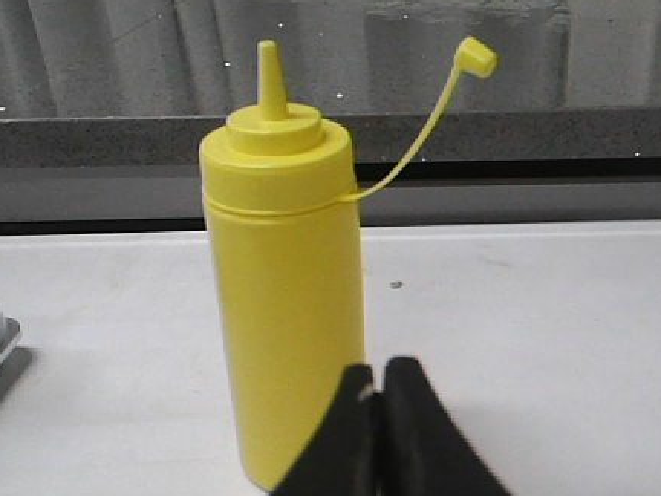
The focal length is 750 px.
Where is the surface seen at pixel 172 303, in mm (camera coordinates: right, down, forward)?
(-106, 37, 516)

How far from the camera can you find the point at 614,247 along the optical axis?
1.792 feet

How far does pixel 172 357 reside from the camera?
1.514 ft

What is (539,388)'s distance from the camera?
40.9 centimetres

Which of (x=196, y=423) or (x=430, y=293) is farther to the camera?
(x=430, y=293)

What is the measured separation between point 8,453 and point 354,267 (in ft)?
0.688

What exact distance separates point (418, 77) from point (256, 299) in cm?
40.1

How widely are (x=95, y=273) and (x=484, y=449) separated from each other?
32.2cm

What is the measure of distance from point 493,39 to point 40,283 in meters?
0.501

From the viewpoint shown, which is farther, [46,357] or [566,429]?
[46,357]

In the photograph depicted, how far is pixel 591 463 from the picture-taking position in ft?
1.169

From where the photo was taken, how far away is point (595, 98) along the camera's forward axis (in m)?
0.563

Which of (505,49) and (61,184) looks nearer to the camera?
(61,184)

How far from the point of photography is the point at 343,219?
0.978 feet

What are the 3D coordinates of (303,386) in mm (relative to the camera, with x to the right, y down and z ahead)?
(-11, 58, 324)

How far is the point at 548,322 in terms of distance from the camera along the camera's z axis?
0.465 m

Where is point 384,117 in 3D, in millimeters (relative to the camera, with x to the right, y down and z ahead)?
(40, -97, 555)

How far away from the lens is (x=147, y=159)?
0.585 m

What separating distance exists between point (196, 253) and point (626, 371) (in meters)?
0.320

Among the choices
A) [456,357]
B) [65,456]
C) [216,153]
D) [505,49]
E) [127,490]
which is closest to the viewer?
[216,153]

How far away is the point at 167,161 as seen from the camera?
1.916ft

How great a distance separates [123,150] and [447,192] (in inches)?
9.90

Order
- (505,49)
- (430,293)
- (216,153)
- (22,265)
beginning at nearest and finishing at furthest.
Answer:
1. (216,153)
2. (430,293)
3. (22,265)
4. (505,49)
